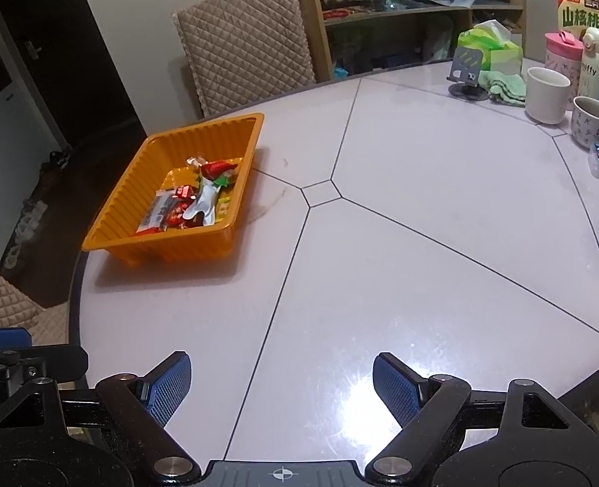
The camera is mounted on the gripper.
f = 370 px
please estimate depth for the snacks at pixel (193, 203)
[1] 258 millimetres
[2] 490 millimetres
2

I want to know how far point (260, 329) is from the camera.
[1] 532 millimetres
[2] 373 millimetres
2

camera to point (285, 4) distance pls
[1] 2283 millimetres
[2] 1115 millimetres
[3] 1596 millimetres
2

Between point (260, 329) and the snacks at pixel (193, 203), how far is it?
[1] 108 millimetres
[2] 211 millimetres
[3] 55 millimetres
2

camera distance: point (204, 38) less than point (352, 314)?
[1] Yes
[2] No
2

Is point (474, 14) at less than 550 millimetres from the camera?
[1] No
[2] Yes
1

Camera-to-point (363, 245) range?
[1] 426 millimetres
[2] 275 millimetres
1

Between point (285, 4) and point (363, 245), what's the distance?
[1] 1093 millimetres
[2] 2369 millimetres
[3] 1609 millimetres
1

